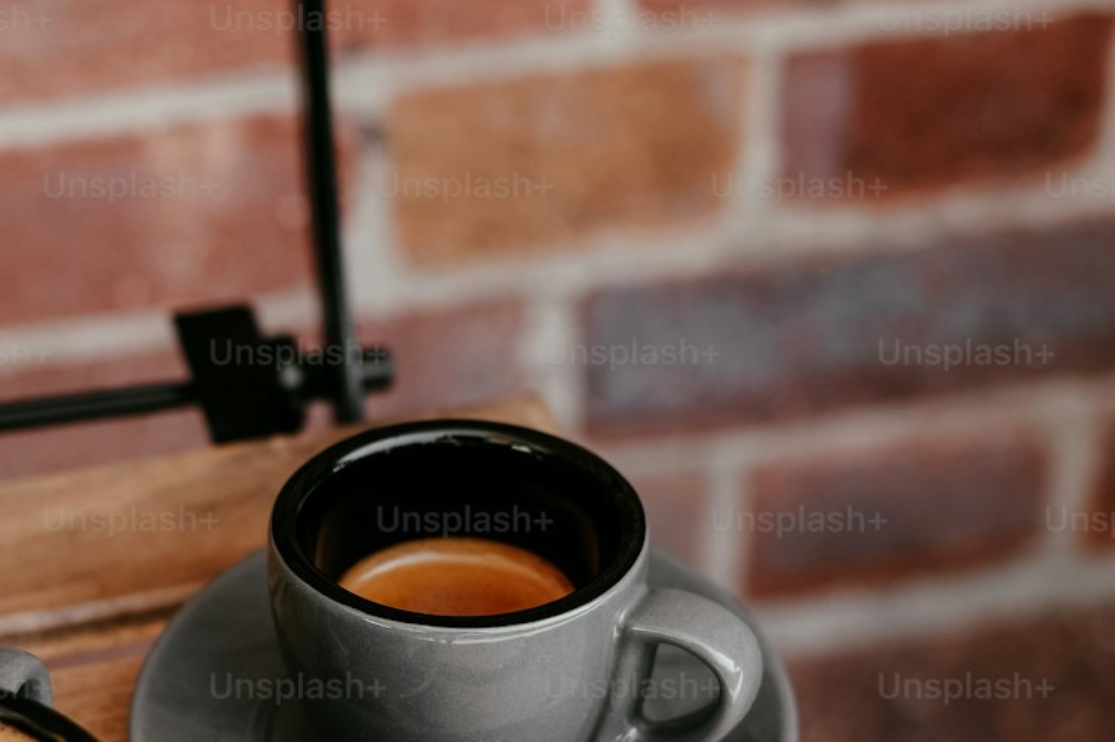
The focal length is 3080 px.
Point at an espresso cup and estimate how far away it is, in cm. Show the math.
Position in the image: (501, 667)
Edges: (270, 533), (732, 724)
Apparent span = √((732 − 270)² + (724 − 533)²) = 500 px
True span ≈ 9.4 cm
Distance from the camera = focal length × true span / apparent span = 3080 × 9.4 / 500 = 57.9 cm
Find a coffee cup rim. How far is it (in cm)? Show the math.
Position in the image: (447, 434)
Edges: (270, 514), (643, 527)
Apparent span = √((643 − 270)² + (527 − 514)²) = 373 px
True span ≈ 7.2 cm
Distance from the camera = focal length × true span / apparent span = 3080 × 7.2 / 373 = 59.5 cm
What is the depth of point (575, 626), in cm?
55.8
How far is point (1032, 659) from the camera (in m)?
1.14
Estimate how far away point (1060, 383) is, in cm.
105.0
